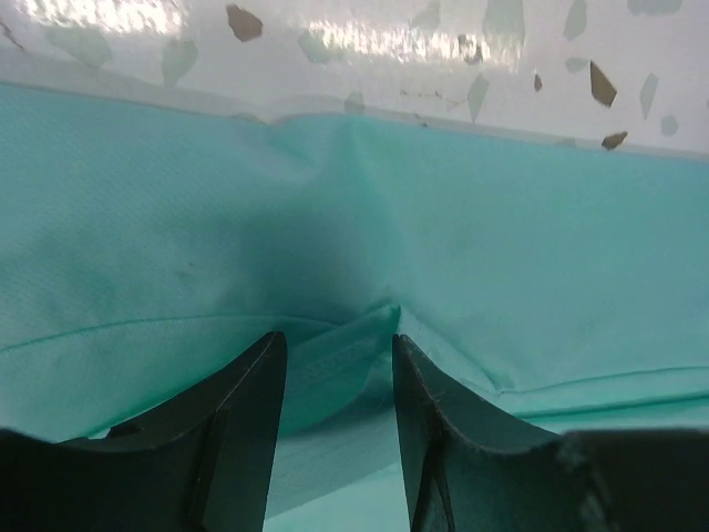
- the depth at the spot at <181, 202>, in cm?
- 12.0 cm
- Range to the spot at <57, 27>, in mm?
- 120 mm
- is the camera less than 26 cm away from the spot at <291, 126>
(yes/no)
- yes
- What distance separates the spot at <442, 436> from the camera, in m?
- 0.067 m
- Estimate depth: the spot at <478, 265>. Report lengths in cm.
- 16.8 cm
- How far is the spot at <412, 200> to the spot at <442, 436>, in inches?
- 3.9 in
